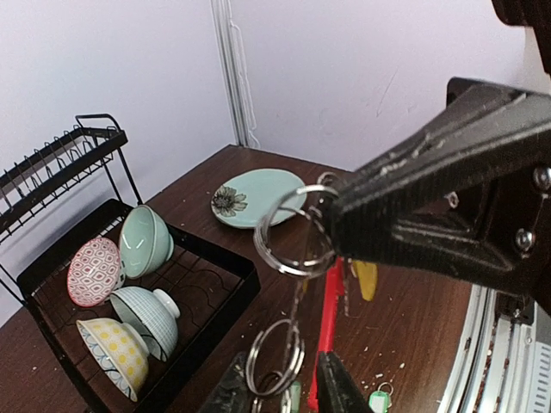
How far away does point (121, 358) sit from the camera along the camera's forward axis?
0.821ft

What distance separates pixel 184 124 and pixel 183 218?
269 millimetres

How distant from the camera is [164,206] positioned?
2.071ft

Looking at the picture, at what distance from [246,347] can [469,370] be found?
302 millimetres

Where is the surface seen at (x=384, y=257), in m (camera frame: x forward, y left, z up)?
(0.073, -0.026, -0.011)

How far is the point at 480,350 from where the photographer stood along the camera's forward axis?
304 millimetres

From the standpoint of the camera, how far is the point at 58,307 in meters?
0.401

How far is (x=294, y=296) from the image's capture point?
16.42 inches

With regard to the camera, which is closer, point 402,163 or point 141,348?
point 402,163

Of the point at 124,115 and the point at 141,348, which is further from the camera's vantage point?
the point at 124,115

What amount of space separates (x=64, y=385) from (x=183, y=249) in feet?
1.037

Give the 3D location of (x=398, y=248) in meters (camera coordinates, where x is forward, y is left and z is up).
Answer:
(0.071, -0.030, -0.009)

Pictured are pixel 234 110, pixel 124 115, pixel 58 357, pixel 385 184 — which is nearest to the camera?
pixel 385 184

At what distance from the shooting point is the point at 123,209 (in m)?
0.554

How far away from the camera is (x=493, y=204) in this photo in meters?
0.079

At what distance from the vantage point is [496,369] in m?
0.276

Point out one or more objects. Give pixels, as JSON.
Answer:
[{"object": "split ring", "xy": [291, 234]}, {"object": "yellow tag", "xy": [366, 280]}]

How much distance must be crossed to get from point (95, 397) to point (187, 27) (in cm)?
77.2
